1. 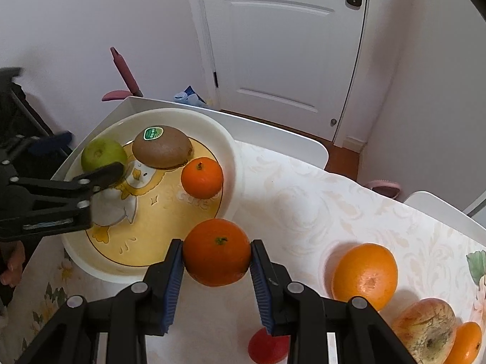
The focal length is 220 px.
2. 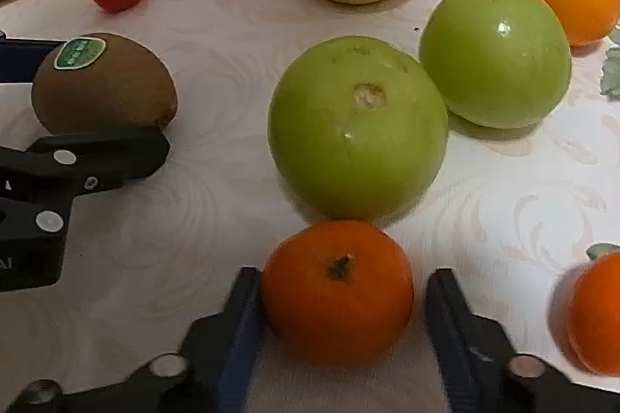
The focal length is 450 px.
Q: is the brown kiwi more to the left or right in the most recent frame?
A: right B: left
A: B
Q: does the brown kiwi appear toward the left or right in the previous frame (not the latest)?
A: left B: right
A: A
